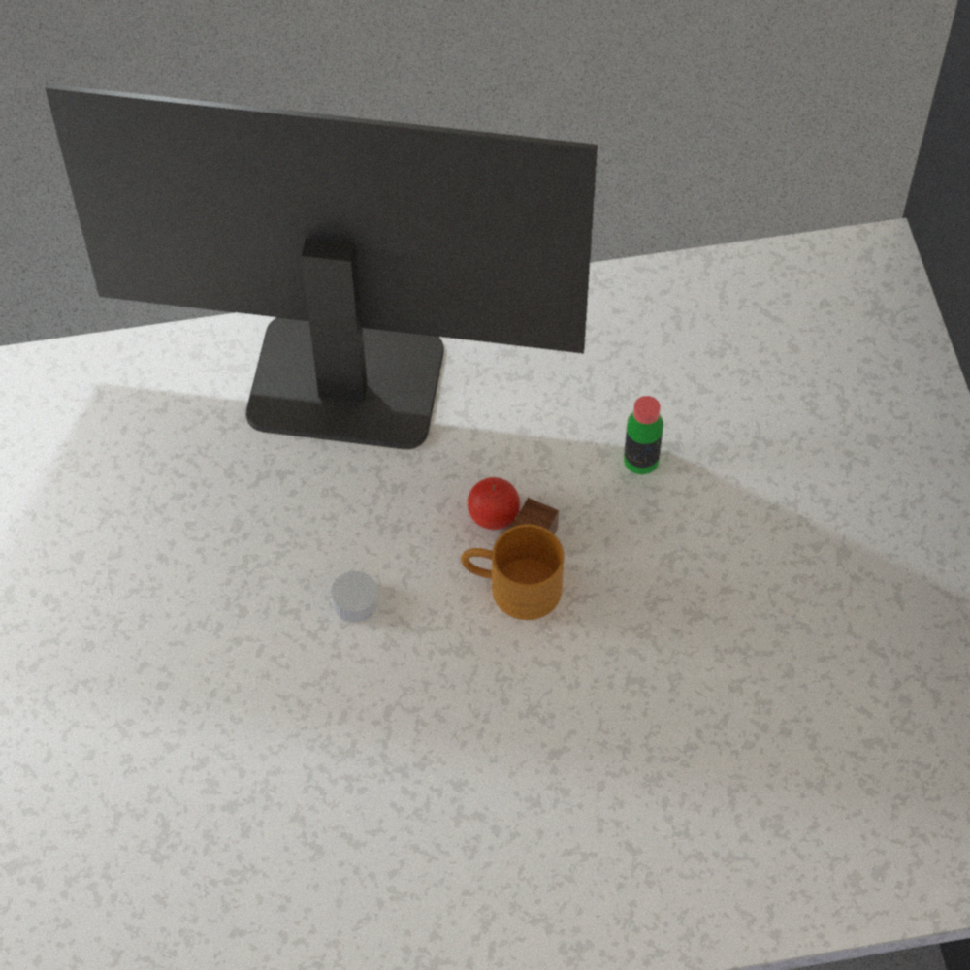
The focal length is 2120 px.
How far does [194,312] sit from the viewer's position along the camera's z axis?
11.953 ft

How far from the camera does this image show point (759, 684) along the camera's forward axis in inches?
91.97

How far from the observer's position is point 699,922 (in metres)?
2.19

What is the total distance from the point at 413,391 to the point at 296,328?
0.17m

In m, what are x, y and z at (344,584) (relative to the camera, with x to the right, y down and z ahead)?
(-0.157, 0.112, 2.376)

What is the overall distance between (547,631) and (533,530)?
116mm

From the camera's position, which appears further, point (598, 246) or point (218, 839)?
point (598, 246)

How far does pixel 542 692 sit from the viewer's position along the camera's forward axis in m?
2.33

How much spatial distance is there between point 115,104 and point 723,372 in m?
0.81

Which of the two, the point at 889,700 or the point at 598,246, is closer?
the point at 889,700

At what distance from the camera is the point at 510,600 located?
7.715 ft

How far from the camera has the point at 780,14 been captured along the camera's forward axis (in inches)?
157.97

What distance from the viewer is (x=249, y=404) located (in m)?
2.52

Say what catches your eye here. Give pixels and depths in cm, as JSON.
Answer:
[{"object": "monitor", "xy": [334, 243], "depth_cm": 230.9}, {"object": "bottle", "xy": [643, 436], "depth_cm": 241.5}]

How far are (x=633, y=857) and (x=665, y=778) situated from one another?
3.87 inches

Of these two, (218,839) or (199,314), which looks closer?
(218,839)

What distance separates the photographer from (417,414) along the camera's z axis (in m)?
2.52

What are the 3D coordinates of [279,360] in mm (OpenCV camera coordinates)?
(-248, -151, 2558)
